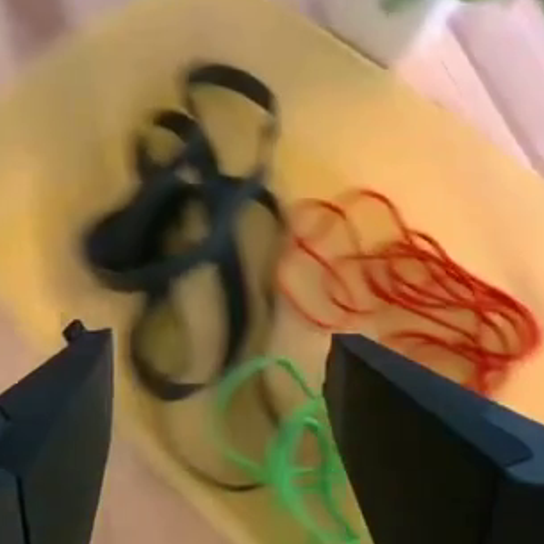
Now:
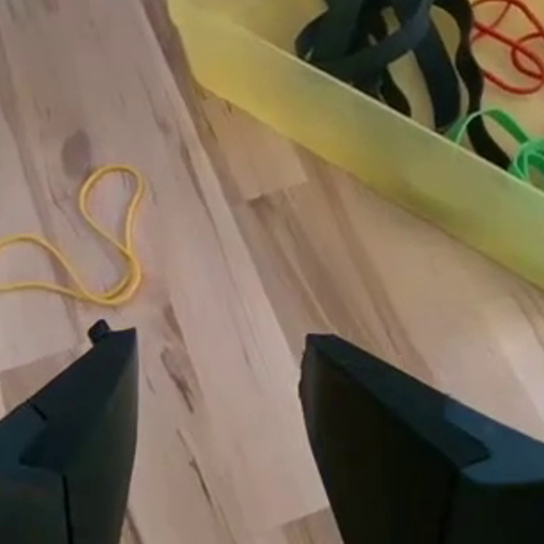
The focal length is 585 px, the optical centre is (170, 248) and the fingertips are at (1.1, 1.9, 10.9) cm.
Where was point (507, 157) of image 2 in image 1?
[281, 417]
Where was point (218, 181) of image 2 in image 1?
out of view
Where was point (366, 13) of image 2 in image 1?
[165, 214]
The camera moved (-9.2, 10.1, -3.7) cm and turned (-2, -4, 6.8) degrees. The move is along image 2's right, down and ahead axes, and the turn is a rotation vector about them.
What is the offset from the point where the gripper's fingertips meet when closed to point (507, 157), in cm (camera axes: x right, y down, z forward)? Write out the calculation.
In image 1: (281, 417)
Lens distortion: small
Without the rotation = (281, 417) rotated by (2, 4, -6.8) degrees = (341, 381)
Disparity in y = 381 - 157 = 224 px
Pixels from centre = 381 - 248 = 133 px
Depth = (focal length * move down - pixels from centre * move ahead) / disparity = (585 * 10.1 - 133 * (-3.7)) / 224 = (5908.5 - (-492.1)) / 224 = 6400.6 / 224 = 28.6 cm
Right of the camera = (x - centre x) * depth / focal length = (507 - 170) * 28.6 / 585 = 16.5 cm
Down from the camera = (y - centre y) * depth / focal length = (157 - 248) * 28.6 / 585 = -4.4 cm
From the fingertips = (right, down, depth) - fingertips = (16.5, -4.4, 28.6) - (1.1, 1.9, 10.9) = (15.4, -6.3, 17.7) cm
Is that point where the fingertips would close? no
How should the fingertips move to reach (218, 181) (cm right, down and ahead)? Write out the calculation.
In image 1: out of view, so can't triangulate
Depth ~ 30.5 cm
Right of the camera = (x - centre x) * depth / focal length = (218 - 170) * 30.5 / 585 = 2.5 cm
Down from the camera = (y - centre y) * depth / focal length = (181 - 248) * 30.5 / 585 = -3.5 cm
From the fingertips = (right, down, depth) - fingertips = (2.5, -3.5, 30.5) - (1.1, 1.9, 10.9) = (1.4, -5.4, 19.6) cm
Is that point where the fingertips would close? no
